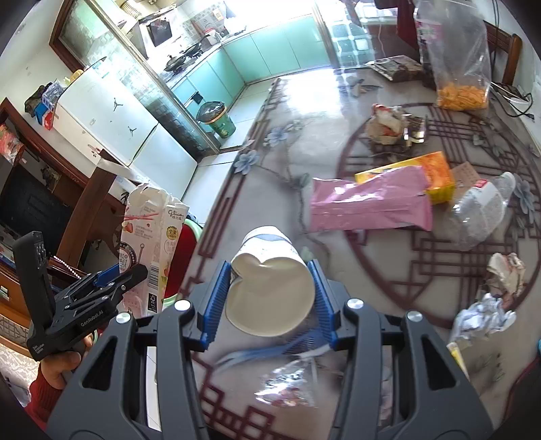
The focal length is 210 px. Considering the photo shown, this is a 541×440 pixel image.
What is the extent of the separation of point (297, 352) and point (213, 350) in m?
0.13

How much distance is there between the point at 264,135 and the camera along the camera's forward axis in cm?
45.7

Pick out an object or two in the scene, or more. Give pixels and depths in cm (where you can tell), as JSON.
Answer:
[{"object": "crushed paper cup", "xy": [271, 291], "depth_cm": 9.7}, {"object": "table", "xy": [298, 135], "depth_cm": 40.8}, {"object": "orange box", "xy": [436, 173], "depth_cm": 19.1}, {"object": "crushed plastic bottle", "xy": [484, 210]}, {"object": "pink wrapper", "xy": [369, 203], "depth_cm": 22.2}]

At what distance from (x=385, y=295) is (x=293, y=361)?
0.452ft

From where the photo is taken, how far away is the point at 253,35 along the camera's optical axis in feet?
5.91

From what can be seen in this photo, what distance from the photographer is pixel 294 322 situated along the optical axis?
9.5 centimetres

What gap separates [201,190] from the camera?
1730mm

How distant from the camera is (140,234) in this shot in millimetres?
191

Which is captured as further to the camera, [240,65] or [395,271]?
[240,65]

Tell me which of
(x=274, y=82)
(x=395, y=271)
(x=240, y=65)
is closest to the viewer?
(x=395, y=271)

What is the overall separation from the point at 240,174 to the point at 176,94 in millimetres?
1797

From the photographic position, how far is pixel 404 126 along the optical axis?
26.5 cm

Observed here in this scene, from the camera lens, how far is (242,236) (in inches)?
13.44

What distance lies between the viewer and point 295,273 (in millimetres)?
97

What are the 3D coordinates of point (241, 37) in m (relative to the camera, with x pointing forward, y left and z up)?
(1.846, 0.337, 2.124)

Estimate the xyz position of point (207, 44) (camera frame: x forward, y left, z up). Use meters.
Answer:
(2.153, 0.875, 2.379)

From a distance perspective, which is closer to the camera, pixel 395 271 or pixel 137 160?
pixel 395 271

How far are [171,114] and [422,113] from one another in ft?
6.10
